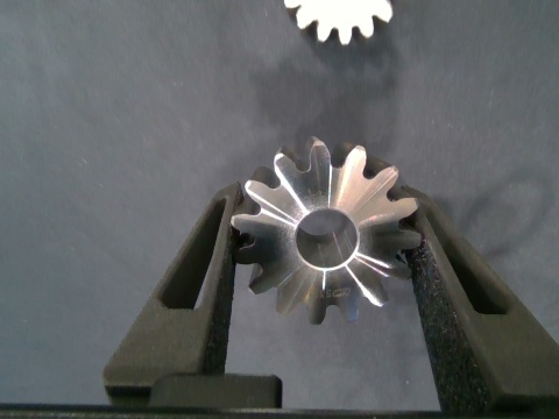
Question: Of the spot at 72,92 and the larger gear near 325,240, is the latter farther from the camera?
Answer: No

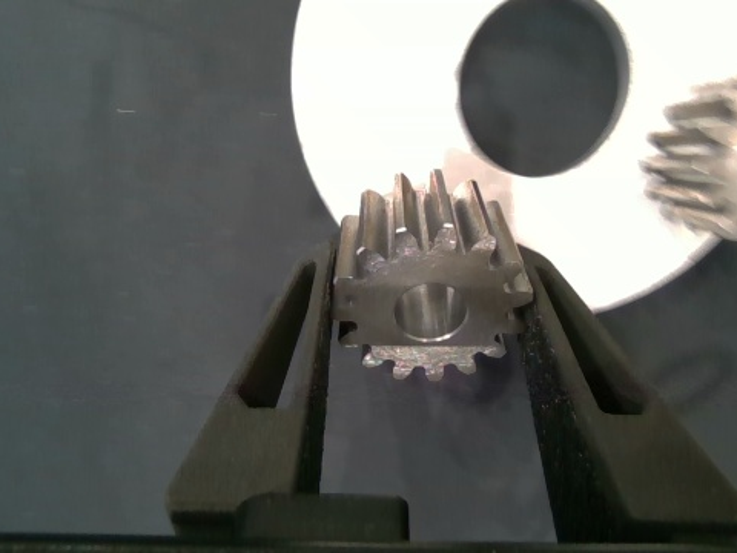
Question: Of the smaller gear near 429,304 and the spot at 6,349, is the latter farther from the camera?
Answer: Yes

